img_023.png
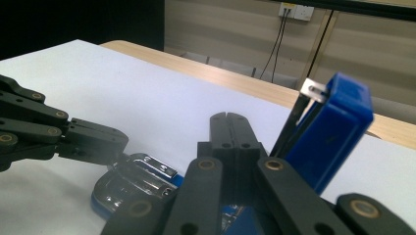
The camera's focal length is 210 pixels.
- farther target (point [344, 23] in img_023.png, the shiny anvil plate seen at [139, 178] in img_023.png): point [344, 23] in img_023.png
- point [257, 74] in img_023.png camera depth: 142.9 cm
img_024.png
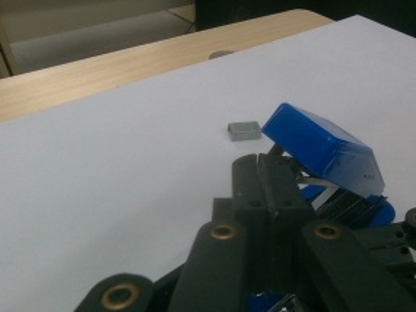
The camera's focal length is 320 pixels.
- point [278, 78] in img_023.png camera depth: 140.8 cm
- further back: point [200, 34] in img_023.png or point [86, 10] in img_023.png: point [200, 34] in img_023.png
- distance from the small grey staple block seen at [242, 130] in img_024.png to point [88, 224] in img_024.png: 12.4 cm
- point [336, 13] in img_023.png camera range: 109.4 cm
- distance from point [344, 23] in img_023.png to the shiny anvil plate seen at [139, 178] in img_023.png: 133.0 cm
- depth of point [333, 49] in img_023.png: 118.6 cm
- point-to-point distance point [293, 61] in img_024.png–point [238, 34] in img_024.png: 12.6 cm
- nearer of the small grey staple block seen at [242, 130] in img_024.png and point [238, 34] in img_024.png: the small grey staple block seen at [242, 130] in img_024.png
